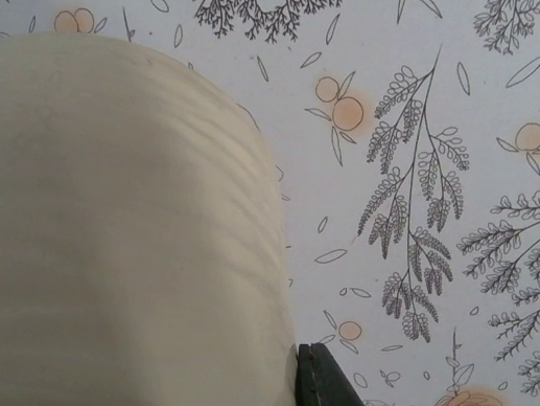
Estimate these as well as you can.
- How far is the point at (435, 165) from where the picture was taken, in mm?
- 158 millimeters
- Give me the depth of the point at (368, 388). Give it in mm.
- 196 millimeters
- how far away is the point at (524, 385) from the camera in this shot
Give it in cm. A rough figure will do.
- 18 centimeters
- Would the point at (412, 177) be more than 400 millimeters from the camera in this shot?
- Nope
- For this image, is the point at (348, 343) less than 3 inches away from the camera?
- Nope
